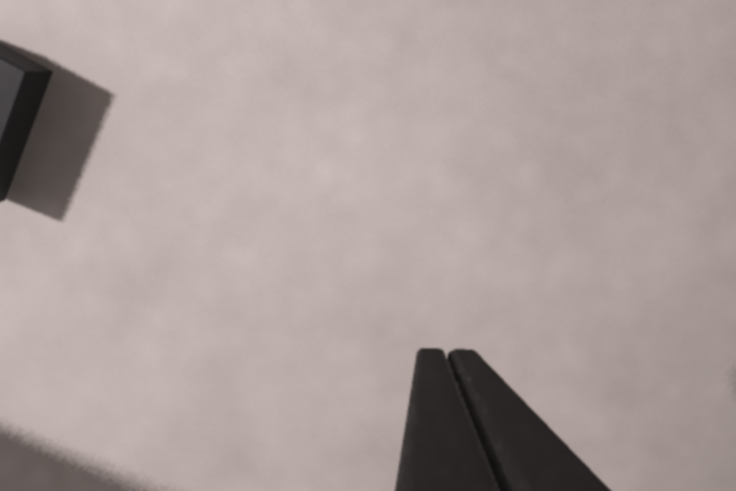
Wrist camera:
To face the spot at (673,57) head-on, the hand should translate 3.7 in to the right and 2.9 in up.
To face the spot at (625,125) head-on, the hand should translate 3.2 in to the right and 2.0 in up.
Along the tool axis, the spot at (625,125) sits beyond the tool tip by 3.6 in.
